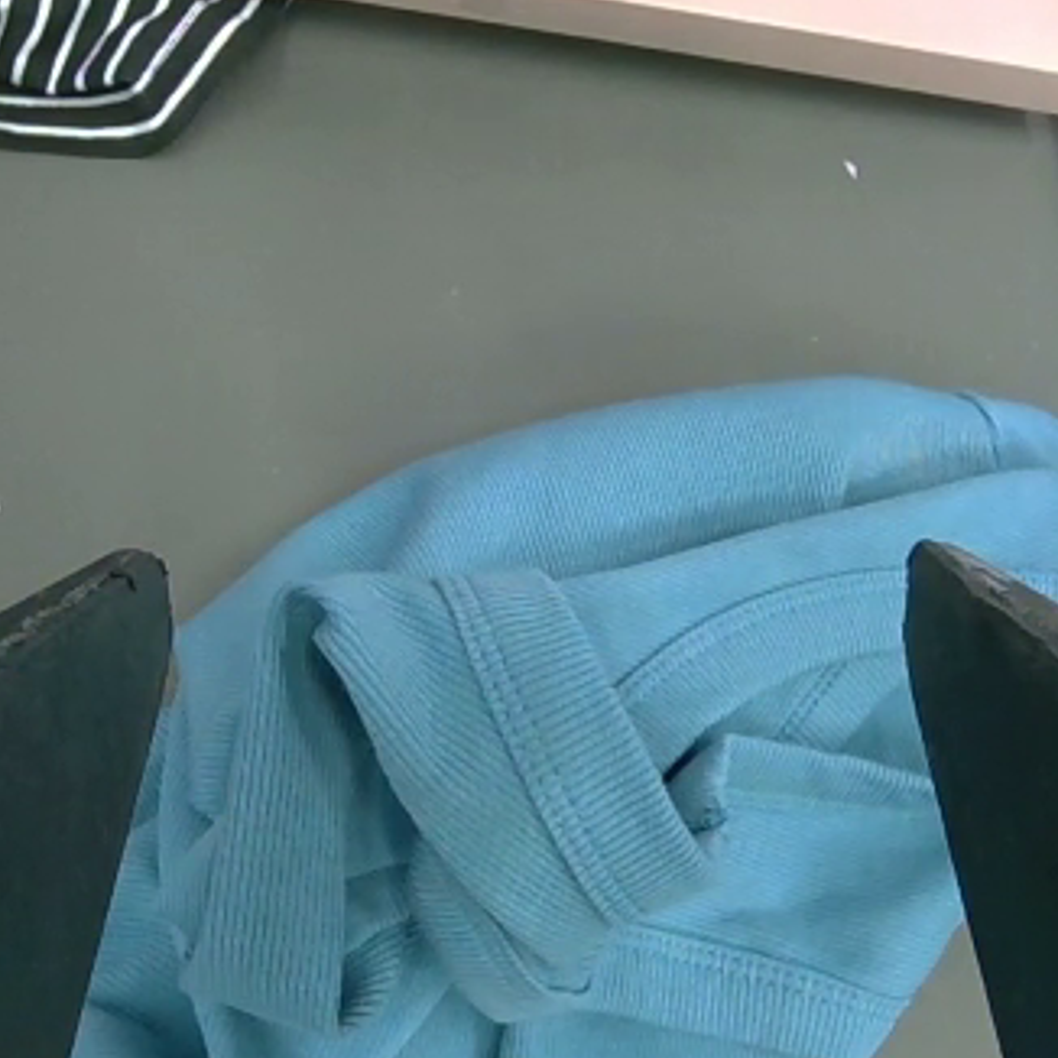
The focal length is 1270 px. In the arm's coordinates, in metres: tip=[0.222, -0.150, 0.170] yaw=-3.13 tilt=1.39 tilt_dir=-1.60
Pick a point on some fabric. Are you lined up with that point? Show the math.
Fabric: pixel (540, 848)
Spot straight below the gripper: (446, 710)
Gap right in the picture ≈ 0.017 m
Gap up in the picture ≈ -0.019 m
Picture right, in the arm's axes = (cos(yaw), sin(yaw)) = (cos(-3.13), sin(-3.13)) = (-1.000, -0.012)
Picture up, in the arm's axes = (-sin(yaw), cos(yaw)) = (0.012, -1.000)
Move = gap right × picture right + gap up × picture up = 0.017 × (-1.000, -0.012) + (-0.019) × (0.012, -1.000) = (-0.017, 0.019) m
Goal = tip + move = (0.222, -0.150) + (-0.017, 0.019) = (0.205, -0.131) m
Distance to move = √((-0.017)² + 0.019²) = 0.025 m
Lined up (within 0.02 m)? 0.025 ≥ 0.02, so no
